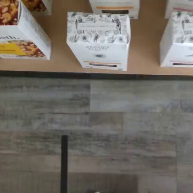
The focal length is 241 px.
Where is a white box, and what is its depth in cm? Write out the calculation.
Location: (99, 40)
Opposite edges: (66, 39), (129, 43)
Span in the image = sqrt((129 - 66)**2 + (43 - 39)**2) = 63 px
Physical span ~ 12.4 cm
Depth = focal length * physical span / span in the image = 241 * 12.4 / 63 = 47.4 cm
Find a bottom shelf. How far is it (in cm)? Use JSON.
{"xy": [144, 60], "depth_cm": 65.2}
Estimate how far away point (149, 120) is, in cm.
69.8
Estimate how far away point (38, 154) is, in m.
0.699
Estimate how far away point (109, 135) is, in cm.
69.7
